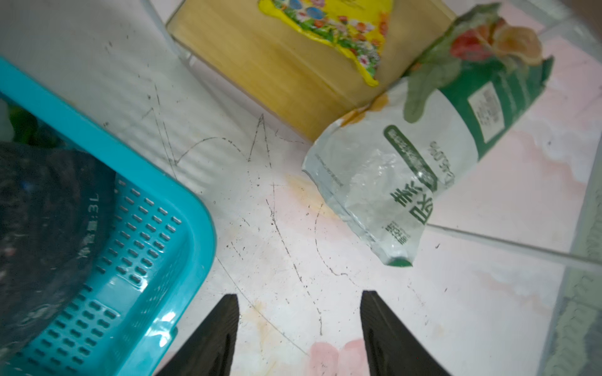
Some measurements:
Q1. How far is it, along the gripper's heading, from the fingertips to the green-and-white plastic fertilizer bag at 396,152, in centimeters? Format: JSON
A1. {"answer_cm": 10.1}

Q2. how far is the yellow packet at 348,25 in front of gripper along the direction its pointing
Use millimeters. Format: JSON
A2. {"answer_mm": 145}

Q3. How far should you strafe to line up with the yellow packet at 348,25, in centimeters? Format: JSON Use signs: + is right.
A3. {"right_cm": 3.9}

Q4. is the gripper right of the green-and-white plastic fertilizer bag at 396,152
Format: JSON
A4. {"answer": false}

